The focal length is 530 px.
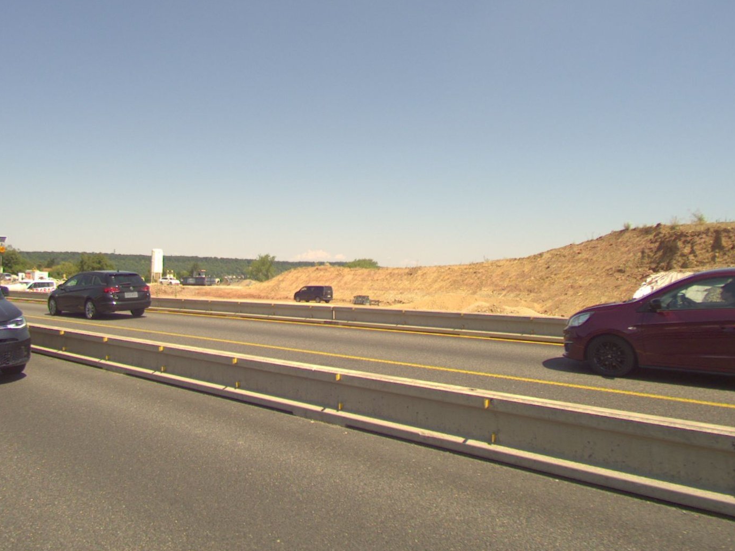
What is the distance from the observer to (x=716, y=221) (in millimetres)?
40772

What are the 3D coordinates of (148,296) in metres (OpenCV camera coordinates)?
(-6.60, 0.63, 15.47)

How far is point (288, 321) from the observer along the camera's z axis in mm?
15192

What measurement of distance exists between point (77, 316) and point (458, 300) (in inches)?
1438

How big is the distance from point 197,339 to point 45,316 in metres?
9.65

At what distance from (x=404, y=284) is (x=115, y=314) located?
49.8 m

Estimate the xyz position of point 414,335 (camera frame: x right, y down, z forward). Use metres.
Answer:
(1.02, 1.30, 12.06)

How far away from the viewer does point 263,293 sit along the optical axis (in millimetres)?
75529

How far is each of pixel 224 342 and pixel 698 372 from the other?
793 centimetres

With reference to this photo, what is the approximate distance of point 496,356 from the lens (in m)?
9.05

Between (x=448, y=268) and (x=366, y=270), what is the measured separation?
43.7 ft

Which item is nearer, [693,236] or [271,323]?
[271,323]

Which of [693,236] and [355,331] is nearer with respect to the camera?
[355,331]

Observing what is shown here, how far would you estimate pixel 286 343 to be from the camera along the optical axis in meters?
10.9

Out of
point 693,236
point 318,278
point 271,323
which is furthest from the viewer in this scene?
point 318,278

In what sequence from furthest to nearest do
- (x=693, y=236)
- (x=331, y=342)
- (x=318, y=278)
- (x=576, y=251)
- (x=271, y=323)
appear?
(x=318, y=278), (x=576, y=251), (x=693, y=236), (x=271, y=323), (x=331, y=342)

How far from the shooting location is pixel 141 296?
1529 centimetres

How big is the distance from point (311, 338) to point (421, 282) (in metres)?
51.5

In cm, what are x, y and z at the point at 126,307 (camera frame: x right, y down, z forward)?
(-691, 91, 1467)

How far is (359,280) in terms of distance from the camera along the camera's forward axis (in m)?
69.5

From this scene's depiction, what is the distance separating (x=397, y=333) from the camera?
41.0ft

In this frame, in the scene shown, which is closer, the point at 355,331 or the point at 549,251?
the point at 355,331

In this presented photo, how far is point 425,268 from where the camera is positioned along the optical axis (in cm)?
6485
